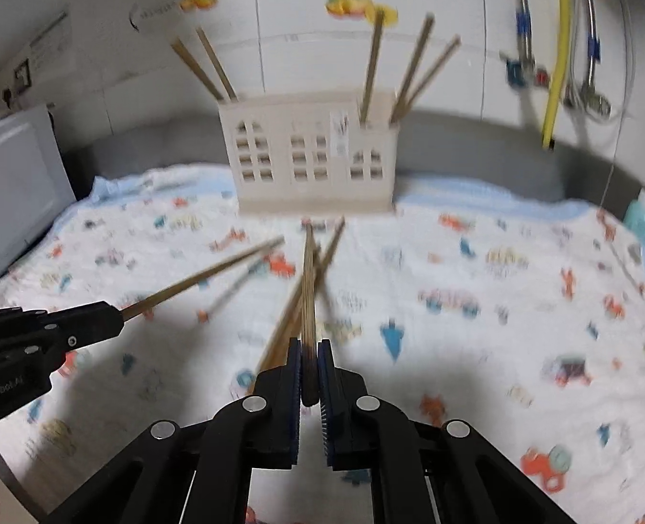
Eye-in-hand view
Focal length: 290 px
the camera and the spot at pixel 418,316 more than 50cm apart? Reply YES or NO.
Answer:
NO
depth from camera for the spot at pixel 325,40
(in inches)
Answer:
13.0in
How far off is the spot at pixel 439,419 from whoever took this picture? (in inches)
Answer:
6.0in
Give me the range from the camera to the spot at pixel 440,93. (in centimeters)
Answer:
35.6cm
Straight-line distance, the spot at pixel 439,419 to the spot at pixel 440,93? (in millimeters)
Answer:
412mm
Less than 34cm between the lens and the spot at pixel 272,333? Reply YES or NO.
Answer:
YES
